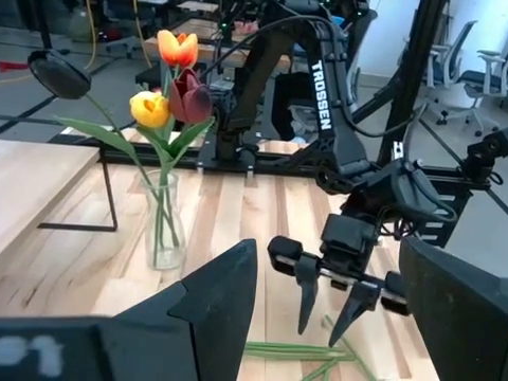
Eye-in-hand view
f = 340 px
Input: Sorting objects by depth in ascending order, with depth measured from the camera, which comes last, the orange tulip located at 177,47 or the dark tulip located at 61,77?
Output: The orange tulip
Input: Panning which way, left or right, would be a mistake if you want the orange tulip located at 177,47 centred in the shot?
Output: Right
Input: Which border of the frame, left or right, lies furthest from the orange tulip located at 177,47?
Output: Right
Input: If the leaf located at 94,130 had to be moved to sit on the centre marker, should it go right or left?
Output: Right
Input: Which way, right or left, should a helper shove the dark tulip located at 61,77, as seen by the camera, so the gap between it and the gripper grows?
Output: Left
